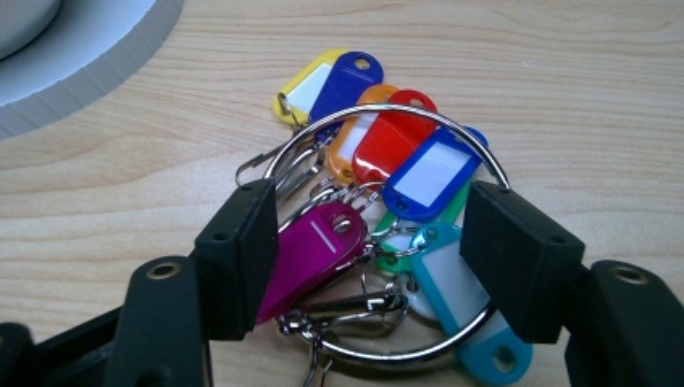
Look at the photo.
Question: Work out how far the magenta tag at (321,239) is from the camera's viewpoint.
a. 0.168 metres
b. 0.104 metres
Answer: b

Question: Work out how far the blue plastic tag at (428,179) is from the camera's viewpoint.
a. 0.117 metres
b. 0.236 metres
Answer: a

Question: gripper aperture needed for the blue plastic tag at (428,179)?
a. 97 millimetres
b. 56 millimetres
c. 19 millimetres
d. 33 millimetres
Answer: c

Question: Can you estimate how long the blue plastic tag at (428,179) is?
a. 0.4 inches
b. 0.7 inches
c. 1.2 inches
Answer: c

